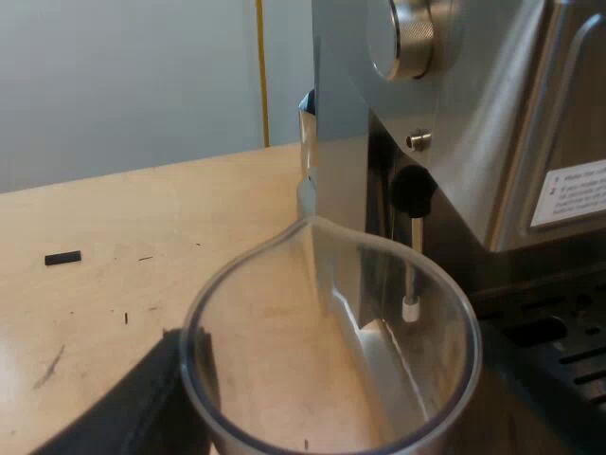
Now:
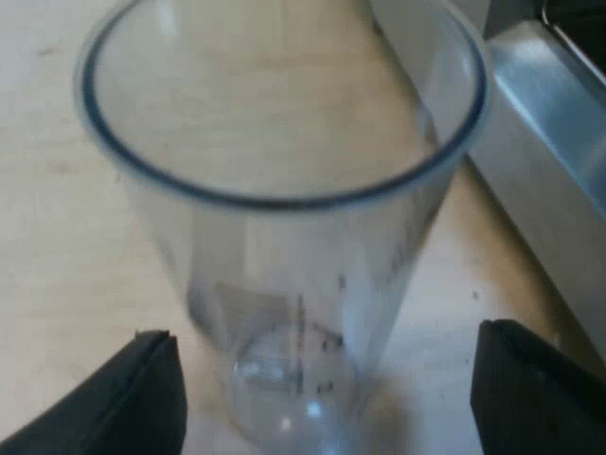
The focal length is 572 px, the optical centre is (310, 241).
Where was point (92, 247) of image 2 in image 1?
hidden
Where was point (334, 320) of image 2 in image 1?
out of view
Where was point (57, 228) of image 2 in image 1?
hidden
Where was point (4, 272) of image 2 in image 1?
hidden
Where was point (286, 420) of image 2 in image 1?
out of view
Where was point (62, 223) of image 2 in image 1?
hidden
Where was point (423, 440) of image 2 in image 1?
out of view
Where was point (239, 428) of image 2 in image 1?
out of view
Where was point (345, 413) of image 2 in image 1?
out of view
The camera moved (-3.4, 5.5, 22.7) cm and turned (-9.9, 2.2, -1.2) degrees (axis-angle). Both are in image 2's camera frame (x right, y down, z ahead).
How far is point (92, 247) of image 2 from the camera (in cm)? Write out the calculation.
Same point in image 1: hidden, so can't triangulate
Estimated depth ≈ 19.5 cm
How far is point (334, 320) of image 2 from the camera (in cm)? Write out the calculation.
Same point in image 1: out of view, so can't triangulate
Estimated depth ≈ 17.9 cm
